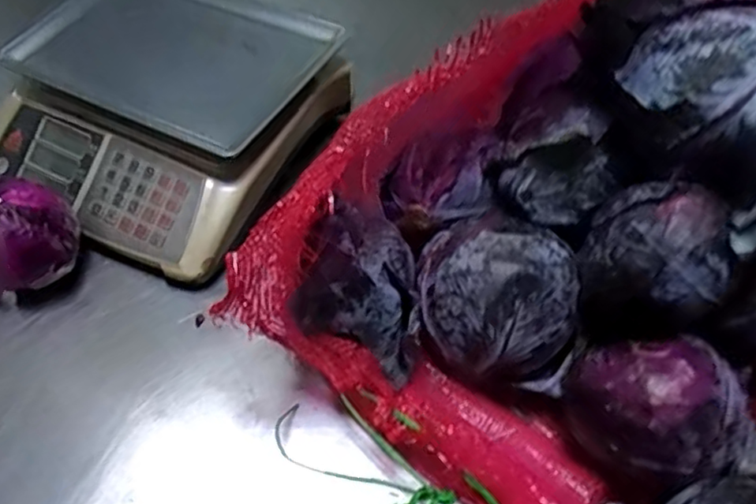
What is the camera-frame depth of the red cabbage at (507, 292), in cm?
52.8
